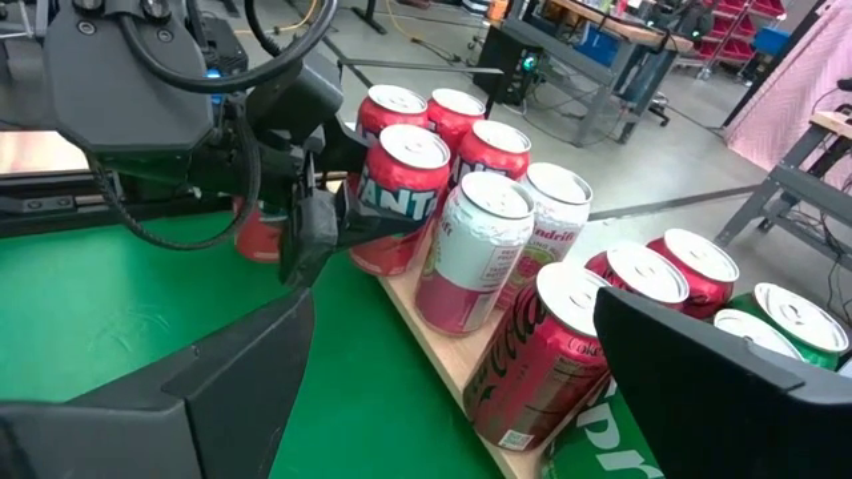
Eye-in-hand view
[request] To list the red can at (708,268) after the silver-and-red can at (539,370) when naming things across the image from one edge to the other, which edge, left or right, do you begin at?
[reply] left
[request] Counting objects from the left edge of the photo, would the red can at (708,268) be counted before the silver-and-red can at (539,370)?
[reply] no
